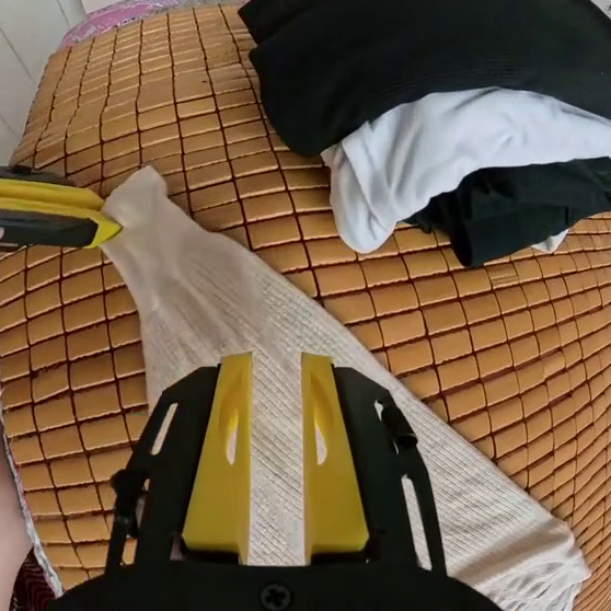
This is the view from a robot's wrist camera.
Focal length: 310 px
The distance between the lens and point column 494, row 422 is 27 cm.
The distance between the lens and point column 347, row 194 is 22 cm.
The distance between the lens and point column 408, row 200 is 19 cm.
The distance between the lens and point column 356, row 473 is 7 cm.
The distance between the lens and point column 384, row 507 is 6 cm.
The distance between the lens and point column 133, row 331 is 24 cm.
